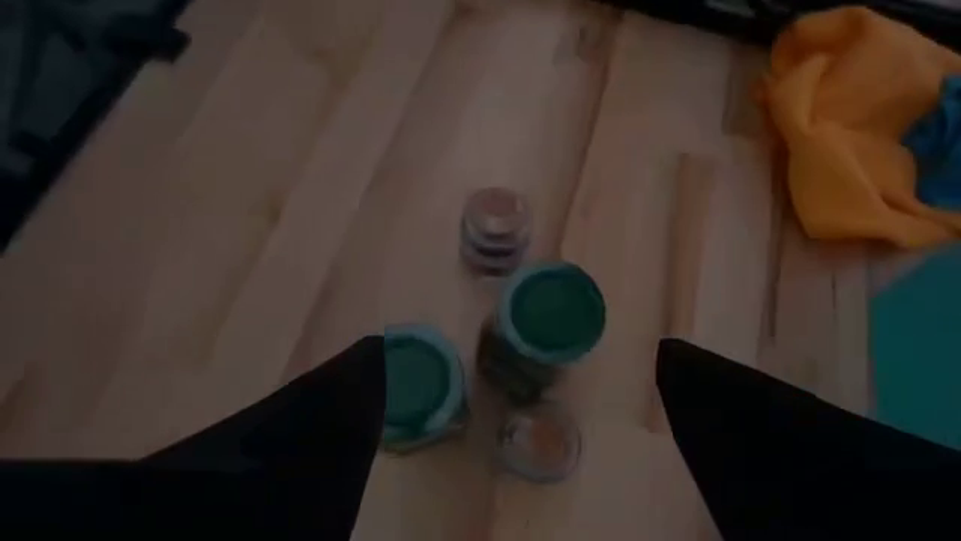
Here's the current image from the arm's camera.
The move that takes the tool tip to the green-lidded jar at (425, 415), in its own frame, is 32 mm left, 56 mm down and 54 mm forward.
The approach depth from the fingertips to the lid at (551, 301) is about 86 mm.
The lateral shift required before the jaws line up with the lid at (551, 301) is 17 mm right.
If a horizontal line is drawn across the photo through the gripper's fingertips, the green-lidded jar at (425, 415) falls below it.
